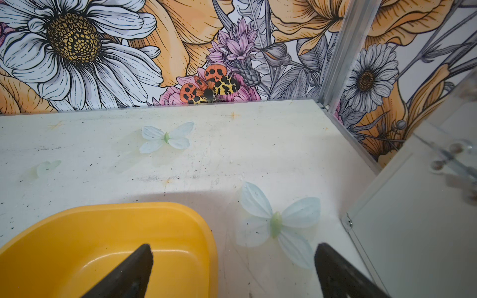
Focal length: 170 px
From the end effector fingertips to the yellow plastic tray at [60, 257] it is 16.7 cm.
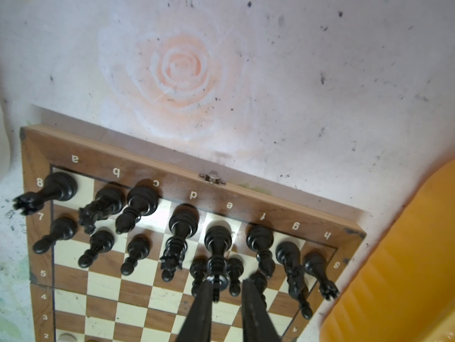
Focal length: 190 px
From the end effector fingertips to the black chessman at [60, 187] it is 11.4 cm.
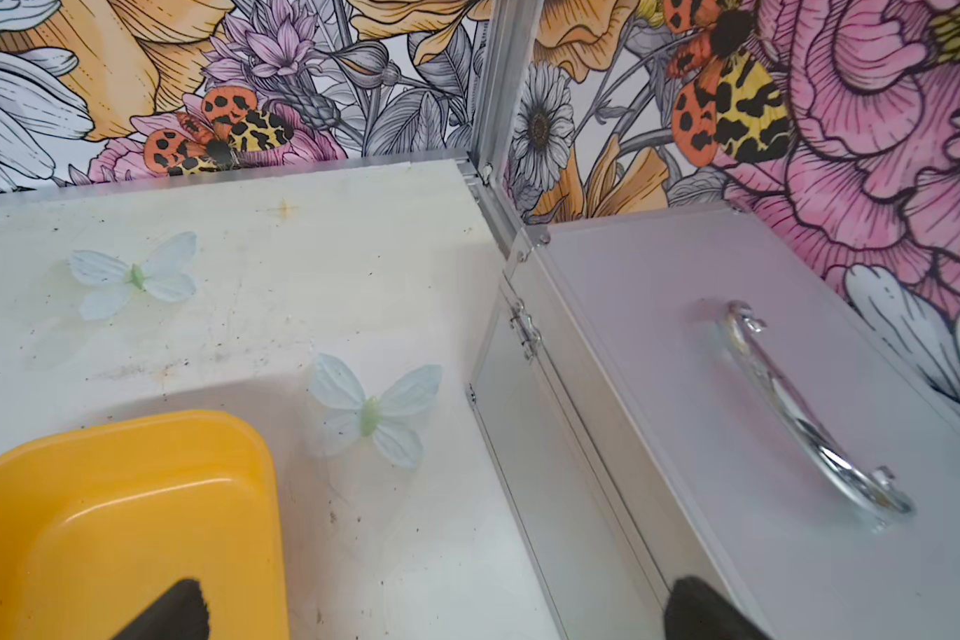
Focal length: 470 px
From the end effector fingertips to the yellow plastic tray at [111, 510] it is 29.2 cm.
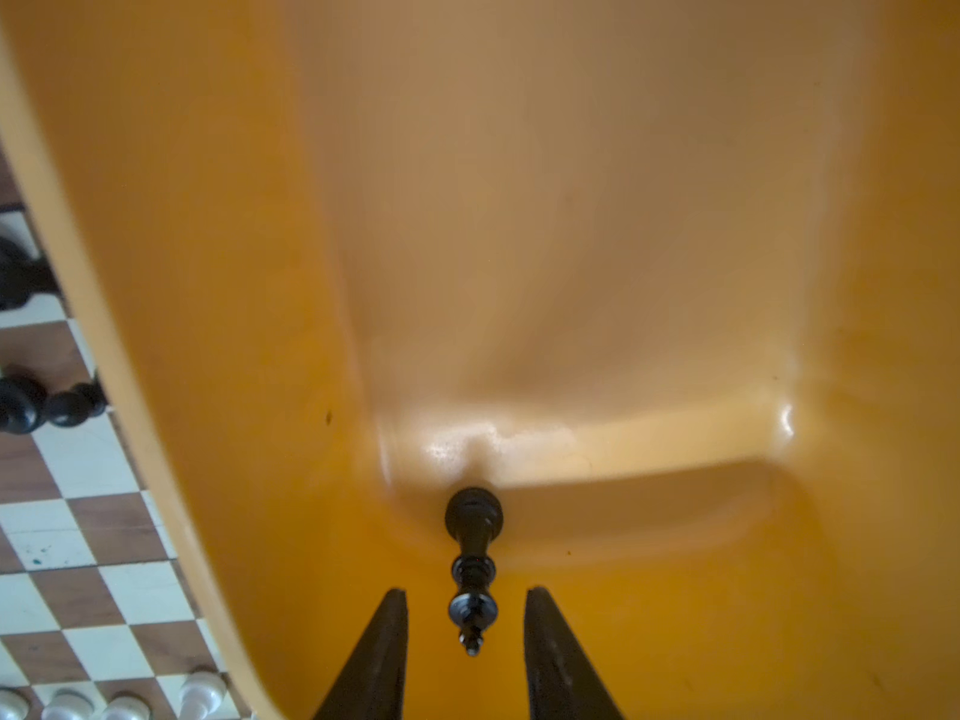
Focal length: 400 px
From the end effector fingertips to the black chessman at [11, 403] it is 13.2 cm.
